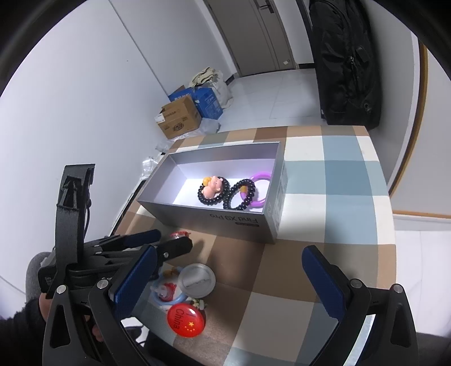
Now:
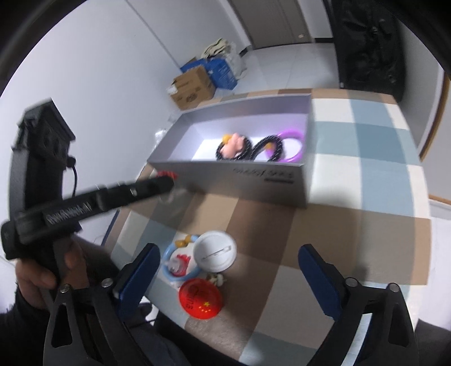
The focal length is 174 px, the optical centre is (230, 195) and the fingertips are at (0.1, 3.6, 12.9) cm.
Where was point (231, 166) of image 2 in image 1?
[208, 212]
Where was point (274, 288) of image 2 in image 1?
[248, 311]
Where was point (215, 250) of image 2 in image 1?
[197, 279]
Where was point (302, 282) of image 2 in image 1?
[273, 306]
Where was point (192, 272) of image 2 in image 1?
[178, 298]
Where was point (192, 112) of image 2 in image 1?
[176, 154]
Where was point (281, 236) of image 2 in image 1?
[253, 267]
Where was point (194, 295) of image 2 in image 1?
[180, 317]
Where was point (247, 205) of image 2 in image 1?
[224, 241]
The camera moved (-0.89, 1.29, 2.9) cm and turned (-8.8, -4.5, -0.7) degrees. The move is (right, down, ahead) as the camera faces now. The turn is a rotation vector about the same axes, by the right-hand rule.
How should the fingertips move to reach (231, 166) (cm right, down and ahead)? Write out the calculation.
In image 1: (208, 212)
Lens distortion: small
With the camera's turn undone = (208, 212) rotated by (8.8, 4.5, 0.7) degrees = (222, 185)
Shift in y = 185 - 166 = 19 px
Pixels from centre = 185 - 195 = -10 px
Depth = (focal length * move down - pixels from centre * move ahead) / shift = (174 * 1.29 - (-10) * 2.9) / 19 = (224.46 - (-29)) / 19 = 253.46 / 19 = 13.3 cm
Right of the camera = (x - centre x) * depth / focal length = (231 - 230) * 13.3 / 174 = 0.1 cm
Down from the camera = (y - centre y) * depth / focal length = (166 - 195) * 13.3 / 174 = -2.2 cm
Offset = (right, down, depth) - fingertips = (0.1, -2.2, 13.3) - (0.1, 3.6, 12.9) = (0.0, -5.8, 0.4) cm
Is that point where the fingertips would close? no
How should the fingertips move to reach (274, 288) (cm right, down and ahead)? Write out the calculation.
In image 1: (248, 311)
Lens distortion: too large to triangulate
Estimated depth: about 12.5 cm
Right of the camera: about 3.7 cm
Down from the camera: about 7.6 cm
Offset = (right, down, depth) - fingertips = (3.7, 7.6, 12.5) - (0.1, 3.6, 12.9) = (3.6, 4.0, -0.4) cm
Is that point where the fingertips would close? no
